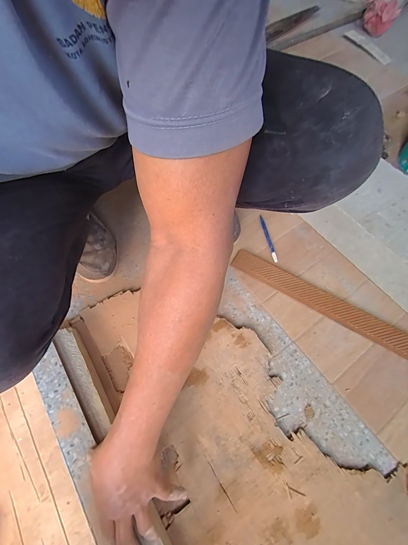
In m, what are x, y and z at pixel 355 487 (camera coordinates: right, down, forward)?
(0.246, 0.348, 0.405)

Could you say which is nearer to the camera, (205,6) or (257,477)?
(205,6)

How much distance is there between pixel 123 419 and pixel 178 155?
0.26m

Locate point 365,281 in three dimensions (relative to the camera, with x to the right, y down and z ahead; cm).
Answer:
(36.6, 2.1, 56.6)

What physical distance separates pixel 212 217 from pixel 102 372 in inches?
16.41

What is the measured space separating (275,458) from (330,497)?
0.320ft

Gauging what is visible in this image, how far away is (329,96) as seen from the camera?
0.20 m

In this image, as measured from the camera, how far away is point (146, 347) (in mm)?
239

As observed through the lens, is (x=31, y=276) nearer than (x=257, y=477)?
Yes

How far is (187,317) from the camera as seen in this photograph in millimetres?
222

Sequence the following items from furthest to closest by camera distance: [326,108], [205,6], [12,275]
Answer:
[12,275] → [326,108] → [205,6]

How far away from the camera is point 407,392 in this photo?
47.2 centimetres

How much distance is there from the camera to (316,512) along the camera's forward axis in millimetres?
389

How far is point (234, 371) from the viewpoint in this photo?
0.48 m

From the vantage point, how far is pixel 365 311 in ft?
1.72

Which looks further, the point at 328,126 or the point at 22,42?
the point at 328,126

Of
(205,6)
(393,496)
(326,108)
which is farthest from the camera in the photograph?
(393,496)

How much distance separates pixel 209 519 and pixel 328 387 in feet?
0.97

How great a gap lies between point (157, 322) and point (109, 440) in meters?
0.15

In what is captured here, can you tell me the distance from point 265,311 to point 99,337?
0.35 meters

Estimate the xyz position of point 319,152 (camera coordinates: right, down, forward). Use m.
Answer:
(0.097, -0.101, 0.209)

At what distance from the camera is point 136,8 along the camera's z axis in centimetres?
13.0

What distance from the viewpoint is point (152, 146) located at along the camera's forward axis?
0.17 m
